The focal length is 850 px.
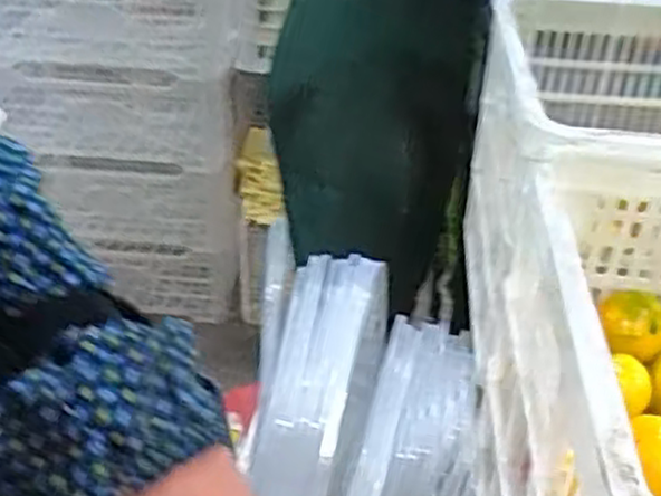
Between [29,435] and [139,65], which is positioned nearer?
[29,435]

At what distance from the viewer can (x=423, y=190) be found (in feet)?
4.685

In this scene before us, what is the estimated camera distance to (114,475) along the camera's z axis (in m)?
0.291

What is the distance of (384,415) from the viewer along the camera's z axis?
0.809 m

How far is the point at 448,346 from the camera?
96.3cm

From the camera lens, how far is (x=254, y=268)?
6.725 feet

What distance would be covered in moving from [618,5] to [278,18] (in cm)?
83.4

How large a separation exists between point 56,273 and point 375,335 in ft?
2.173

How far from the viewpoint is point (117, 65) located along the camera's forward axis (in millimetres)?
2041

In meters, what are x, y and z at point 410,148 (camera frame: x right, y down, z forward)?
(0.128, -0.158, 1.393)

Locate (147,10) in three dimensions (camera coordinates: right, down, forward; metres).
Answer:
(-0.418, -0.539, 2.025)

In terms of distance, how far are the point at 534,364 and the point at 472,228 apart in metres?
0.562

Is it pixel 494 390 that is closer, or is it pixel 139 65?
pixel 494 390

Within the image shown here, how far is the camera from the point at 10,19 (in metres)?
1.904

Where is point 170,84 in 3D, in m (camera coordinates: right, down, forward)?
(-0.366, -0.370, 1.999)

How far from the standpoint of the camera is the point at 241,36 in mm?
1881

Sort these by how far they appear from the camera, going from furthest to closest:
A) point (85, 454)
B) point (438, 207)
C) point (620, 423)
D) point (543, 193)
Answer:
point (438, 207) > point (543, 193) > point (620, 423) > point (85, 454)

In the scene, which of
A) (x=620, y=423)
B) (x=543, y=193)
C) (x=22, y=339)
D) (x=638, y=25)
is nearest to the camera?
(x=22, y=339)

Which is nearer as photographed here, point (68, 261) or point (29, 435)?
point (29, 435)

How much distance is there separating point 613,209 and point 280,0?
117.6cm

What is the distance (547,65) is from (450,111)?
10.24 inches

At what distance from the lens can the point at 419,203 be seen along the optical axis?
1.440 meters

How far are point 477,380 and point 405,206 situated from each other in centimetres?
58.5
